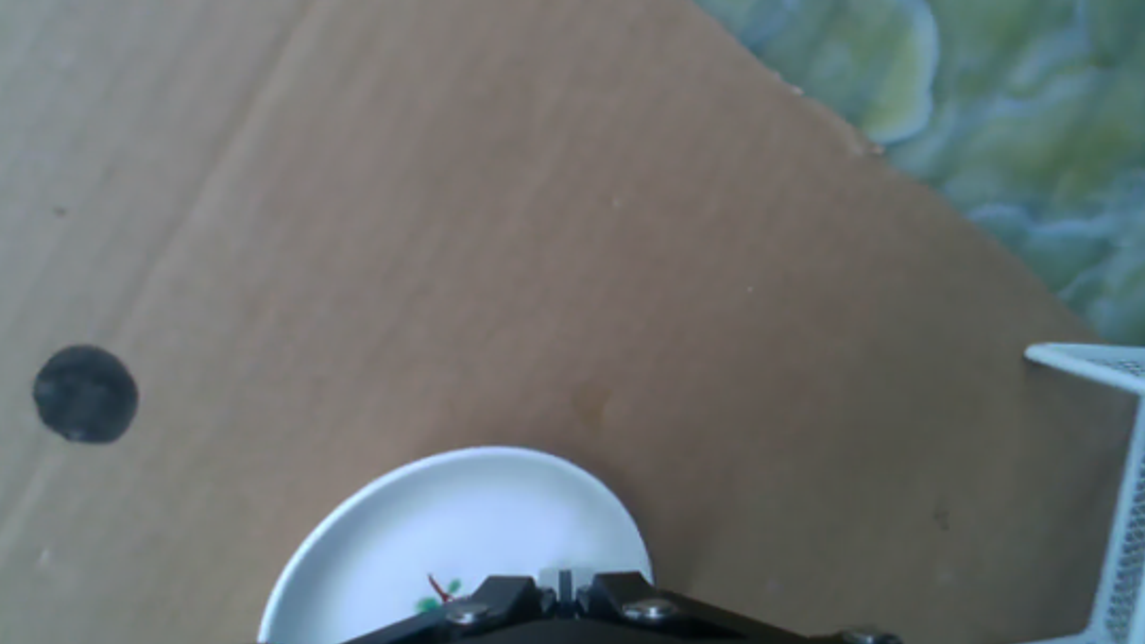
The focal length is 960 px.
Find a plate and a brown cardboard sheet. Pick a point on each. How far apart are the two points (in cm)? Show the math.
Plate: pixel (489, 511), depth: about 24.3 cm
Brown cardboard sheet: pixel (436, 211), depth: about 22.9 cm
Difference in the image plane: about 7.5 cm
Depth difference = 24.3 - 22.9 = 1.4 cm
Distance = sqrt(difference in the image plane^2 + depth difference^2) = sqrt(7.5^2 + 1.4^2) = 7.6 cm
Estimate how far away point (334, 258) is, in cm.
22.3
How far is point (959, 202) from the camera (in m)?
0.296
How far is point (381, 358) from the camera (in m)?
0.232
